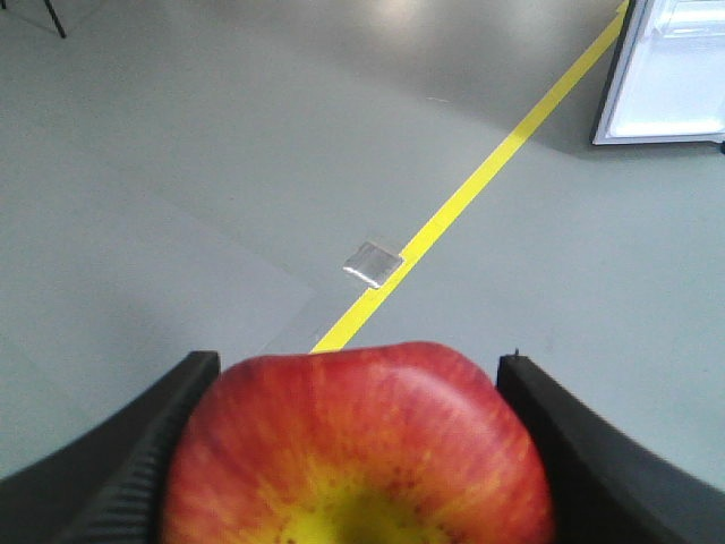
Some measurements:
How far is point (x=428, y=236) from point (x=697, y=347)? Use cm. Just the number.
66
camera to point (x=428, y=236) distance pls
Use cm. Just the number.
148
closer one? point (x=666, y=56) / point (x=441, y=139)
point (x=666, y=56)
